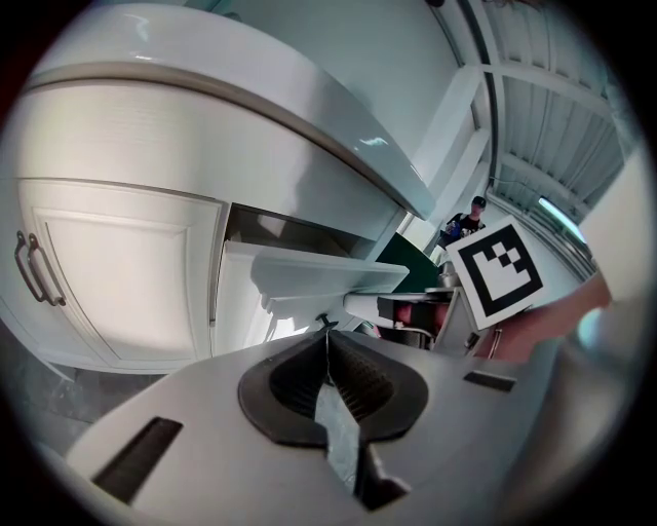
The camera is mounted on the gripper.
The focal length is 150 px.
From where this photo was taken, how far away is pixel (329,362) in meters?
0.10 m
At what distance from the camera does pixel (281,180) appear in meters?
0.15 m
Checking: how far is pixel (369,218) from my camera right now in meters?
0.27 m
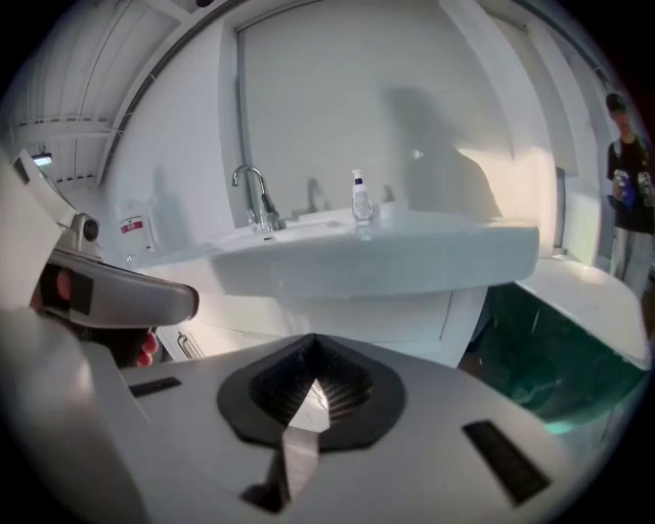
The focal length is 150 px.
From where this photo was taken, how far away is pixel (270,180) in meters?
0.71 m
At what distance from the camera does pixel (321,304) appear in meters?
0.18 m
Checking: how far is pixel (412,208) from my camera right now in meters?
0.63 m
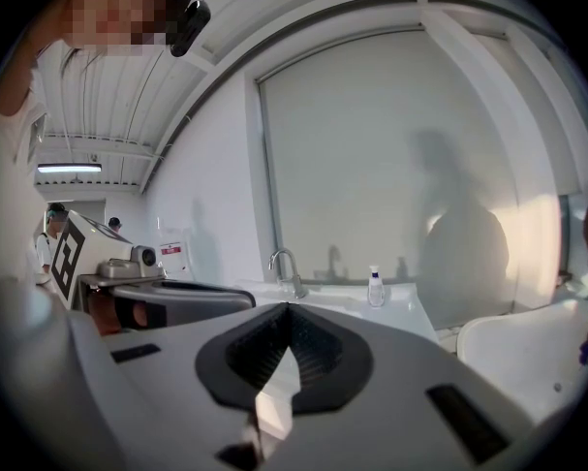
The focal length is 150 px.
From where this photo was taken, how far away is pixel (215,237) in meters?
1.02 m
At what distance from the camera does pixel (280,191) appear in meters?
0.89 m
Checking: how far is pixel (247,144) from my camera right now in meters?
0.80 m
